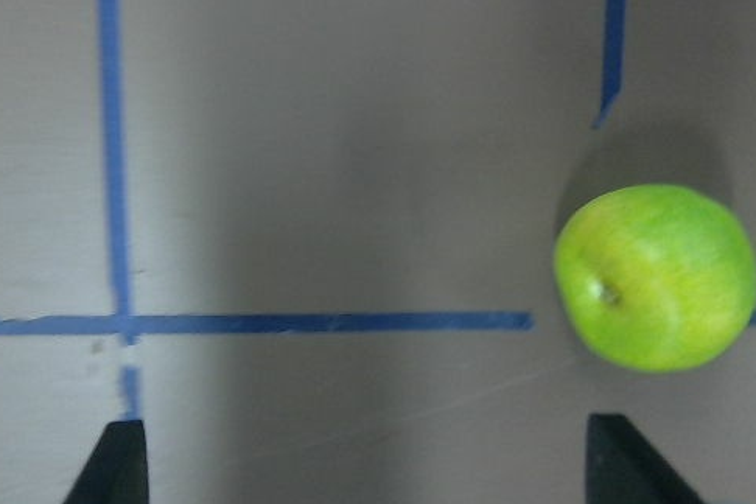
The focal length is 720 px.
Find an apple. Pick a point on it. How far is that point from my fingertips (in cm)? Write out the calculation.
Where the fingertips would meet: pixel (361, 432), depth ~ 16.0 cm
Apple: pixel (655, 268), depth ~ 31.1 cm
Ahead = object depth - fingertip depth = 31.1 - 16.0 = 15.1 cm
Right of the fingertips ~ 13.8 cm
Down from the fingertips ~ -1.6 cm
Distance = sqrt(ahead**2 + right**2 + down**2) = sqrt(15.1**2 + 13.8**2 + (-1.6)**2) = 20.5 cm
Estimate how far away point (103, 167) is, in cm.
37.2
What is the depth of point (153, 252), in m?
0.377
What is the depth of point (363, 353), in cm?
38.4
